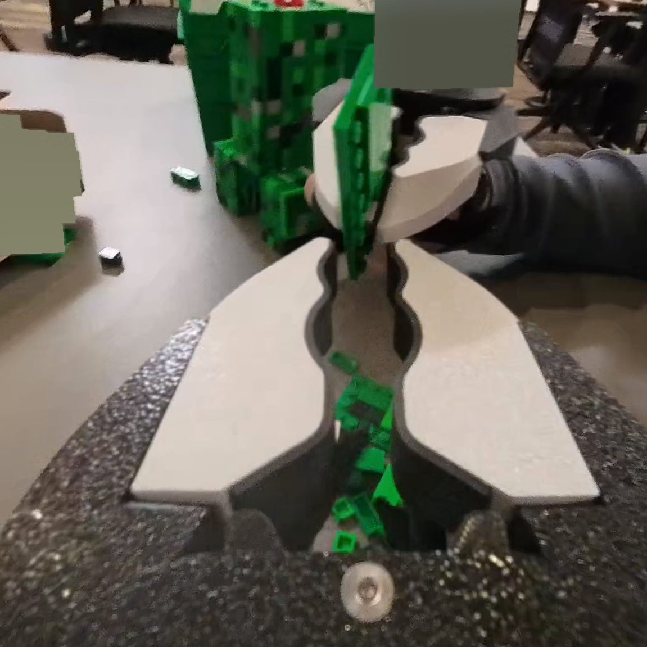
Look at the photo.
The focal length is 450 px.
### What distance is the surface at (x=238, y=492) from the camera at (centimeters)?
Approximately 6.8 centimeters.

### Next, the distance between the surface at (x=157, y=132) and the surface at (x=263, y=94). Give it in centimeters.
Approximately 24.2 centimeters.

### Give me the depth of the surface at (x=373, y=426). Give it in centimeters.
Approximately 21.5 centimeters.

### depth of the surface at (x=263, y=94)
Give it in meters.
Approximately 0.261 meters.

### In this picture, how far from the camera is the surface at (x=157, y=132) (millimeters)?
Approximately 456 millimeters.

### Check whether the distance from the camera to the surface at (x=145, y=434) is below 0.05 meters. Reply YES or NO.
NO.

